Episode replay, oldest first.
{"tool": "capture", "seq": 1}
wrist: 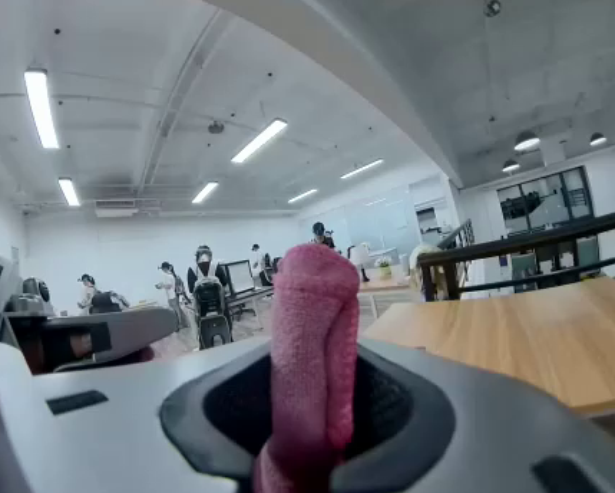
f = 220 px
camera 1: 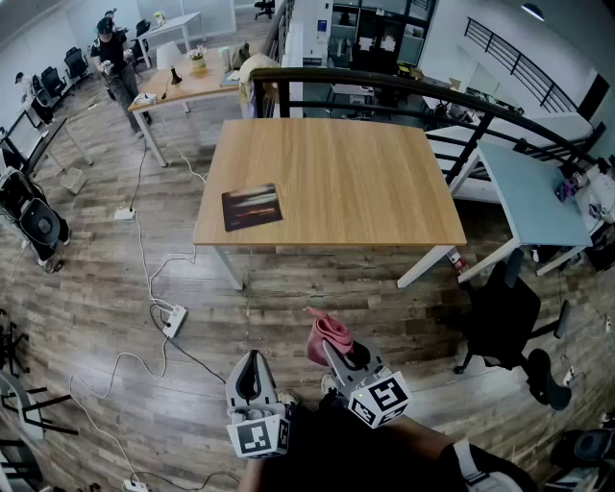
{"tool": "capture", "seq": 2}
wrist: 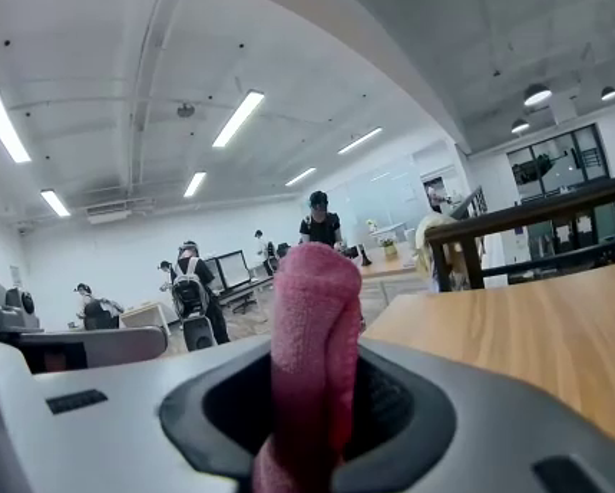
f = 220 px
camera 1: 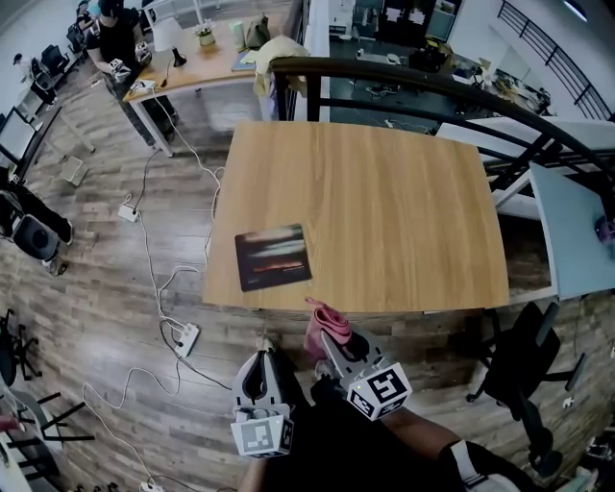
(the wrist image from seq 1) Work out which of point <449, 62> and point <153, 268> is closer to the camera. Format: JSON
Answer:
{"result": "point <449, 62>"}
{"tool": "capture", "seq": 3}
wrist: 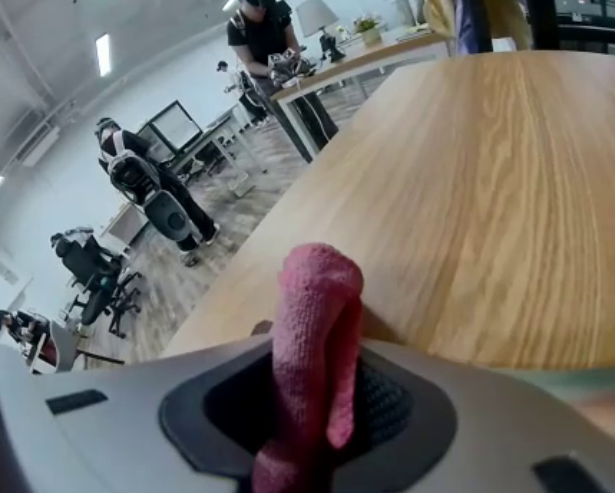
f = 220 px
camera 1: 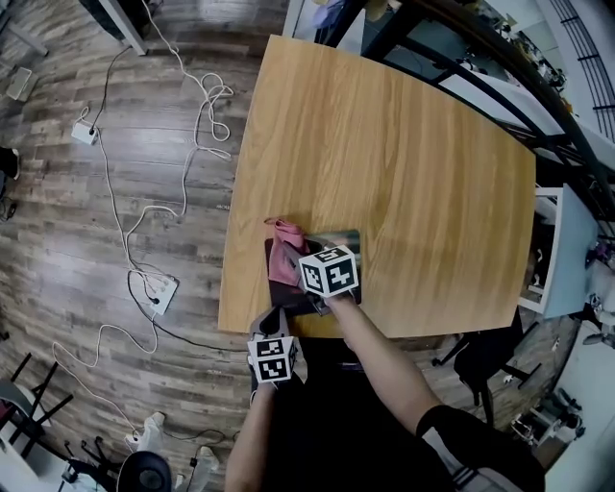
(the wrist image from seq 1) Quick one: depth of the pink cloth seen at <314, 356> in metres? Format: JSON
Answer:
{"result_m": 0.08}
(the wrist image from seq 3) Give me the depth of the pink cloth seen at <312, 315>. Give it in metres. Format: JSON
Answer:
{"result_m": 0.08}
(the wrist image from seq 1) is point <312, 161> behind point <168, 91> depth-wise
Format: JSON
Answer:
{"result": true}
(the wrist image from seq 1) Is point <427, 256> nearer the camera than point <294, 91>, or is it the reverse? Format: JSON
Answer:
{"result": "point <427, 256>"}
